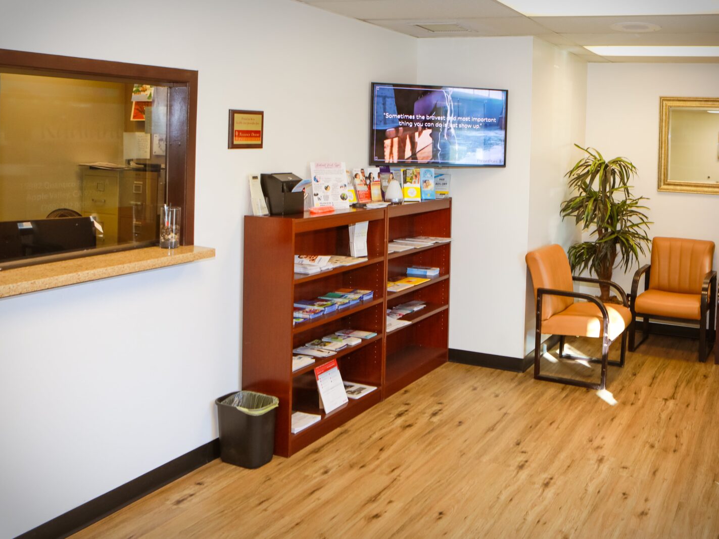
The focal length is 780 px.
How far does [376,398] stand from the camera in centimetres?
528

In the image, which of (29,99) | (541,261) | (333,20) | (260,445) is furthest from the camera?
(541,261)

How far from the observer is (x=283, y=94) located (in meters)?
4.59

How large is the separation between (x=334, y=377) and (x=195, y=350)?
1.05 meters

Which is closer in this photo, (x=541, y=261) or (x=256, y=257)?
(x=256, y=257)

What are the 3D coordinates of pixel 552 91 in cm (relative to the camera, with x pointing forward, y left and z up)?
(637, -158, 146)

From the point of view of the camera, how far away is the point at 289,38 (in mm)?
4569

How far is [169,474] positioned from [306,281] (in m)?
1.47

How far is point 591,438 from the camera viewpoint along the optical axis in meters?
4.79

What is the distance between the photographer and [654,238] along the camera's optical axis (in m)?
7.22

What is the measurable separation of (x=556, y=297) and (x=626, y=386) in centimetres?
85

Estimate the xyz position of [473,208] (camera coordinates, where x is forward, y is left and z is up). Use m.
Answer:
(6.16, -0.91, 0.49)

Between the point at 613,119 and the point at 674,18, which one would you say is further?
the point at 613,119

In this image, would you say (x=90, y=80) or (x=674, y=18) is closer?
(x=90, y=80)

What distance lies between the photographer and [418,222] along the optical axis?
6247 millimetres

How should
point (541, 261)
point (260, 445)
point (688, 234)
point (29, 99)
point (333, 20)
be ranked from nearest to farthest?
point (29, 99) < point (260, 445) < point (333, 20) < point (541, 261) < point (688, 234)

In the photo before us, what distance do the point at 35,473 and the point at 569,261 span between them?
503 cm

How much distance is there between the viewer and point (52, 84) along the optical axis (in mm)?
3316

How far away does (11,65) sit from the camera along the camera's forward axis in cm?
300

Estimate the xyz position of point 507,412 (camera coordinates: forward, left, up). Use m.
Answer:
(5.24, -1.00, -0.97)

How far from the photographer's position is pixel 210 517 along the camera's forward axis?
3668 millimetres

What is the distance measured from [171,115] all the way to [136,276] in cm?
83

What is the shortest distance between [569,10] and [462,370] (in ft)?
9.20
